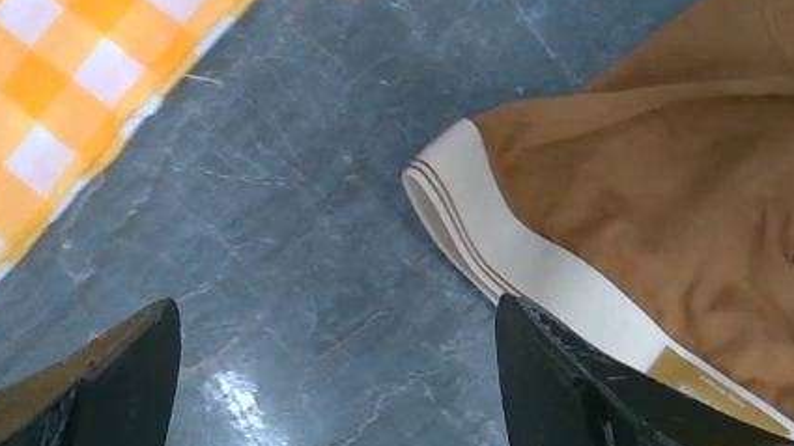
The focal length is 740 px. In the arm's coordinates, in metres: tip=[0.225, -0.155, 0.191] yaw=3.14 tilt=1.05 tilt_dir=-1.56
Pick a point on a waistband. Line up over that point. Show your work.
Waistband: pixel (522, 262)
Spot straight below the gripper: (350, 333)
Error right in the picture: about 0.074 m
Error up in the picture: about 0.029 m
Picture right, in the arm's axes = (cos(yaw), sin(yaw)) = (cos(3.14), sin(3.14)) = (-1.000, 0.002)
Picture up, in the arm's axes = (-sin(yaw), cos(yaw)) = (-0.002, -1.000)
Move = error right * picture right + error up * picture up = 0.074 * (-1.000, 0.002) + 0.029 * (-0.002, -1.000) = (-0.074, -0.029) m
Goal = tip + move = (0.225, -0.155) + (-0.074, -0.029) = (0.151, -0.184) m
Length of the move = sqrt((-0.074)^2 + (-0.029)^2) = 0.079 m
Already lined up (within 0.02 m)? 0.079 >= 0.02, so no
